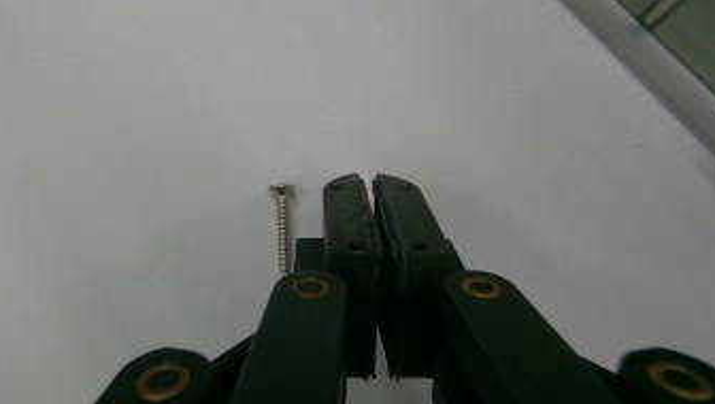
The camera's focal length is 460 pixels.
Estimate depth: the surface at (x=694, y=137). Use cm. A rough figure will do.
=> 13 centimetres from the camera.
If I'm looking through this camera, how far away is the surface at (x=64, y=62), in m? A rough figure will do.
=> About 0.13 metres.
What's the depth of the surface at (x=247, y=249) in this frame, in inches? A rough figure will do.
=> It's about 5 inches away.
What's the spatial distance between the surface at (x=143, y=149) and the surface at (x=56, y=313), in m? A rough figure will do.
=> 0.05 metres
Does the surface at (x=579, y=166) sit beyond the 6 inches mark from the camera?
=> Nope.
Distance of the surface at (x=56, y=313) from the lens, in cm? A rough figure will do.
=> The surface at (x=56, y=313) sits about 12 centimetres away.
